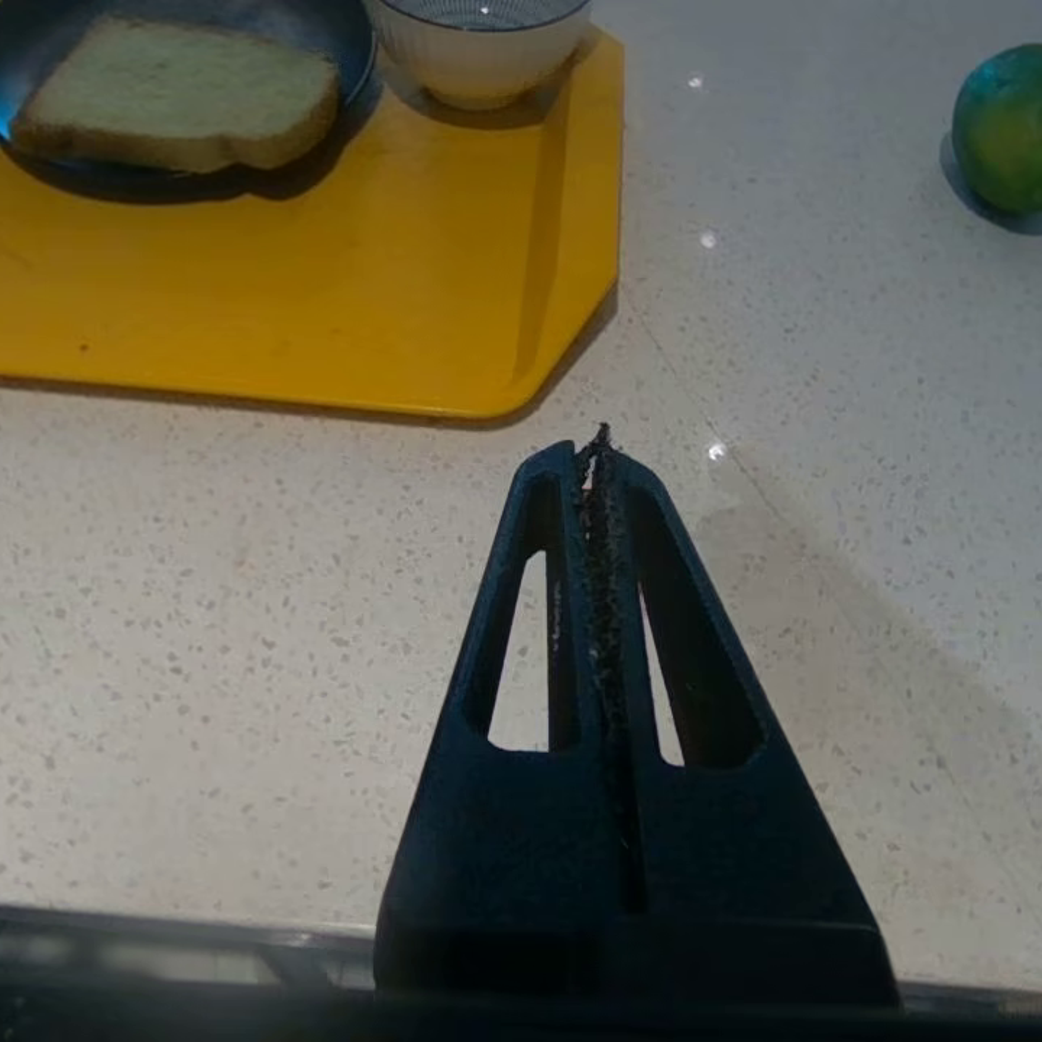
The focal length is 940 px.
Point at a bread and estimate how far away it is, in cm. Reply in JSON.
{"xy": [196, 99], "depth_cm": 43.5}
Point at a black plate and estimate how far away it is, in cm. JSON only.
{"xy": [3, 77], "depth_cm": 45.9}
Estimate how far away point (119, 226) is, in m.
0.429
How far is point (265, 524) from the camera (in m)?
0.349
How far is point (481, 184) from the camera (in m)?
0.452
